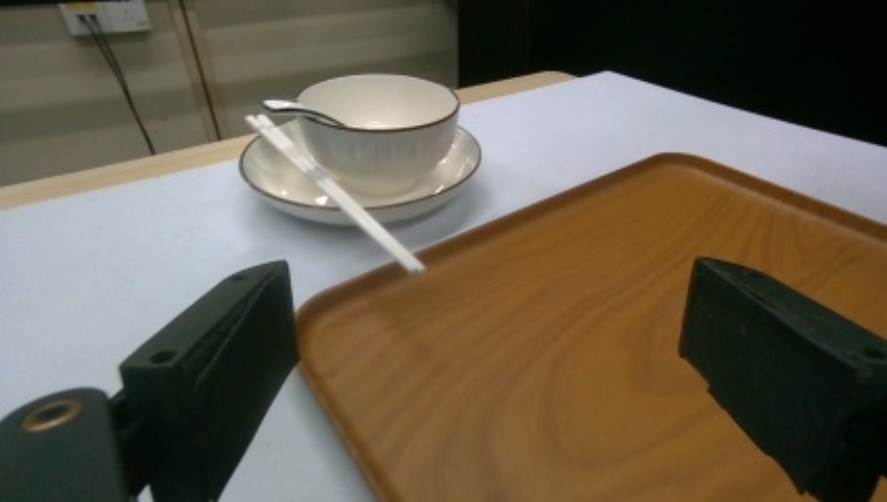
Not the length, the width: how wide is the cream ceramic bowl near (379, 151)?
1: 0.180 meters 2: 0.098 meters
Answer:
2
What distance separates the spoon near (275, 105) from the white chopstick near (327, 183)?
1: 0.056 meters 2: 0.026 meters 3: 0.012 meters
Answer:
1
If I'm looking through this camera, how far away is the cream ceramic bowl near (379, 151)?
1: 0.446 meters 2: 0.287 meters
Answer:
2
